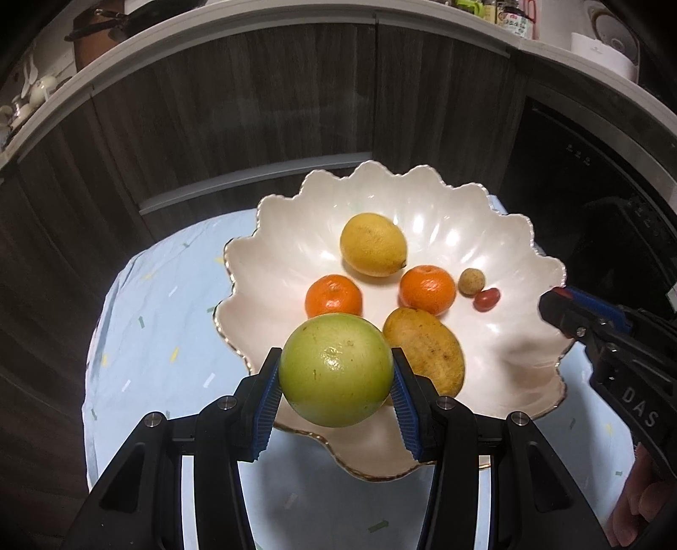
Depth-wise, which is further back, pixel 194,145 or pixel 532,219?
Pixel 532,219
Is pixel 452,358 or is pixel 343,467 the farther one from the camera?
Pixel 452,358
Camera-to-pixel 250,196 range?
Around 55.6 centimeters
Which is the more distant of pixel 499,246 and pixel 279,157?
Pixel 279,157
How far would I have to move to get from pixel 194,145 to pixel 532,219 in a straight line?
Around 83.9 centimeters
